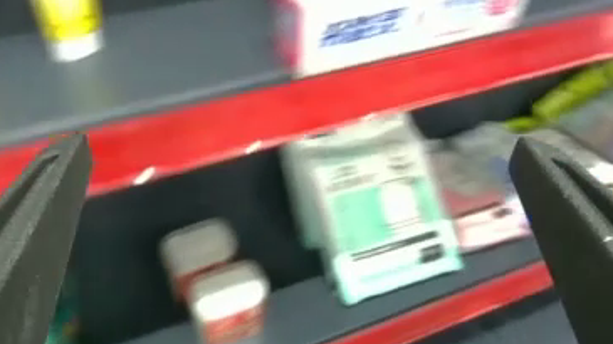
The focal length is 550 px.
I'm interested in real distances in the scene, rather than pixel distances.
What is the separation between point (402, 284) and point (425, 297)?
3.5 centimetres

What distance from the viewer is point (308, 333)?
2.263ft

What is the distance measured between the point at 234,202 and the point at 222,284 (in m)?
0.227

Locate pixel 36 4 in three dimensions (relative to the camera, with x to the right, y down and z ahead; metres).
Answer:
(-0.226, -0.141, 0.449)

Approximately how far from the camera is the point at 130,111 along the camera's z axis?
34.6 cm

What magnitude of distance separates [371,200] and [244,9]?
0.373 meters

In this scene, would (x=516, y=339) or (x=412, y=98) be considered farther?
(x=516, y=339)

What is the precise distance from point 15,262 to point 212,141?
281 mm

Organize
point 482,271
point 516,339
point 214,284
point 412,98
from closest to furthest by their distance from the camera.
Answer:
point 412,98 → point 214,284 → point 482,271 → point 516,339

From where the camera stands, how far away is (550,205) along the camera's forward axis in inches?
4.68

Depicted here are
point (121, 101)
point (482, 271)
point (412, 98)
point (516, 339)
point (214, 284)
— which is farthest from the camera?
point (516, 339)

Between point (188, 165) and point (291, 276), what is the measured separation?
42.4 cm

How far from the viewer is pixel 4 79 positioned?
36.6 cm

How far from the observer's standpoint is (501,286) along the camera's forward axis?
2.612ft

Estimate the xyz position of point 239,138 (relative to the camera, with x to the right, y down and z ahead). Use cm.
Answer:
(-4.5, -2.3, 37.5)

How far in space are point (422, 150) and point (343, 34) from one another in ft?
1.459

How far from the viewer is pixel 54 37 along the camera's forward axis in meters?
0.384

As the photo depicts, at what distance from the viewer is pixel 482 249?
818 millimetres

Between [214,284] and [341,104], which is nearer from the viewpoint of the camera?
[341,104]

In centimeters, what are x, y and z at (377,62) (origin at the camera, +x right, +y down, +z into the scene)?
(5.0, -7.7, 40.0)

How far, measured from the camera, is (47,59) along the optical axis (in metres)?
0.387

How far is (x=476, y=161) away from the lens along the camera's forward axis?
90.1 cm

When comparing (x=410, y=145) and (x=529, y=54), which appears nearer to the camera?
(x=529, y=54)
